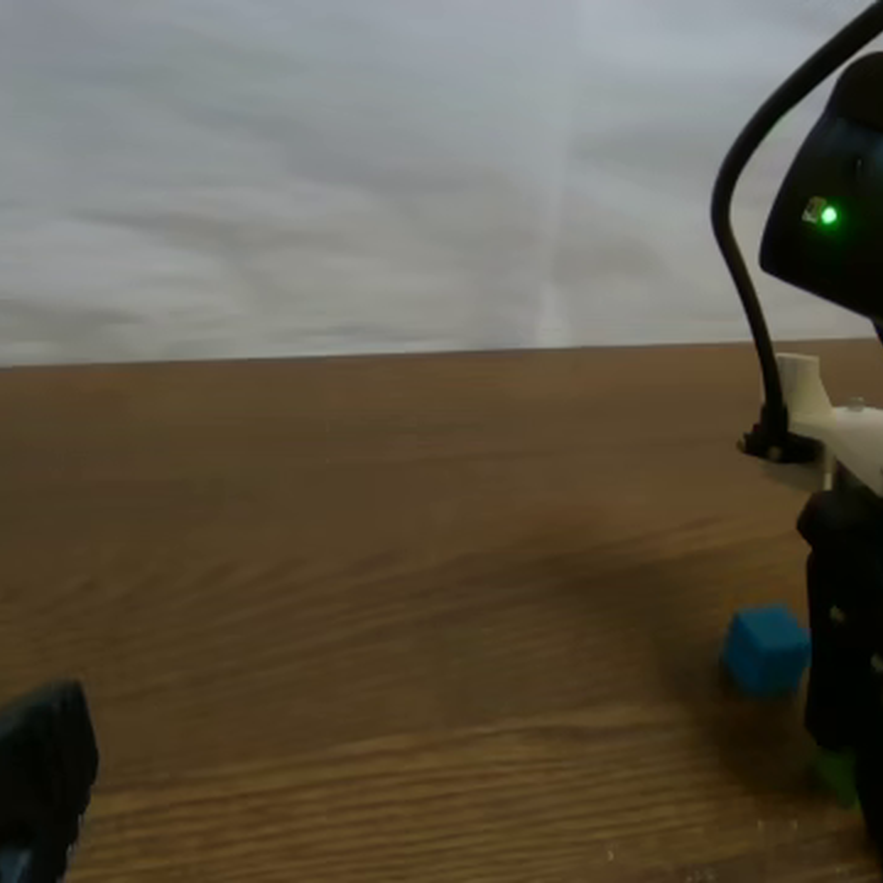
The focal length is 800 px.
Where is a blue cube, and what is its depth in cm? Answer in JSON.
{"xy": [768, 641], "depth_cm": 34.2}
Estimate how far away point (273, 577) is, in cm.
39.2
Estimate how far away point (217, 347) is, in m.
0.614
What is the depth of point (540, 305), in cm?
66.5
